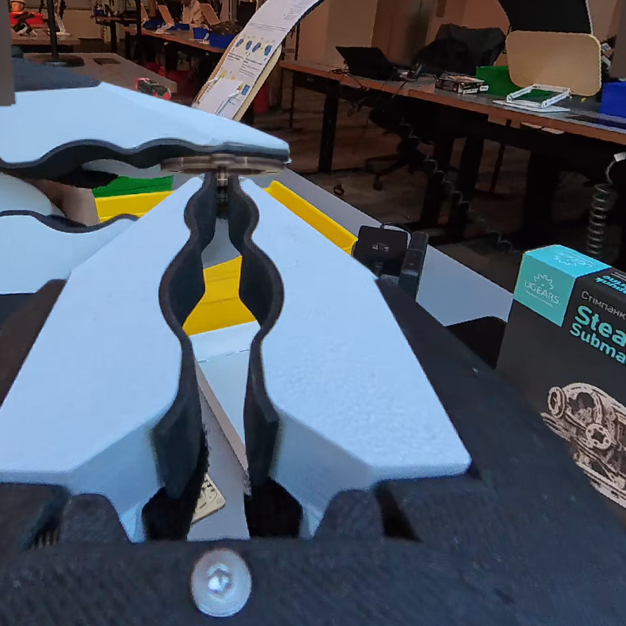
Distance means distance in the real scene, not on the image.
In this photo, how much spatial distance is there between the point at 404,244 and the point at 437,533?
2.319 feet

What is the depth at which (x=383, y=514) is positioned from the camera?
68 mm

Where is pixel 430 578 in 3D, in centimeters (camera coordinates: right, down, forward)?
(1.0, 2.5, 5.9)

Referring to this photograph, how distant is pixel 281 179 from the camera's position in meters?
1.094

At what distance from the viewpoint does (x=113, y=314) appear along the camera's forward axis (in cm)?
8.4

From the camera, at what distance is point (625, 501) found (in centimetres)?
40.5

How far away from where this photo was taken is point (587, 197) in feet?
10.402

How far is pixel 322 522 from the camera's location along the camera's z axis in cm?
6.5

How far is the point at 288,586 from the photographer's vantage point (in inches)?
2.19

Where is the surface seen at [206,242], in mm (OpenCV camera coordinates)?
(-27, -18, 122)

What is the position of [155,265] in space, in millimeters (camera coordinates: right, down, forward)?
(-31, -10, 94)

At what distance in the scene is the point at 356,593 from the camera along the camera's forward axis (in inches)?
2.22

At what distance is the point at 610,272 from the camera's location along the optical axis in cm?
39.0
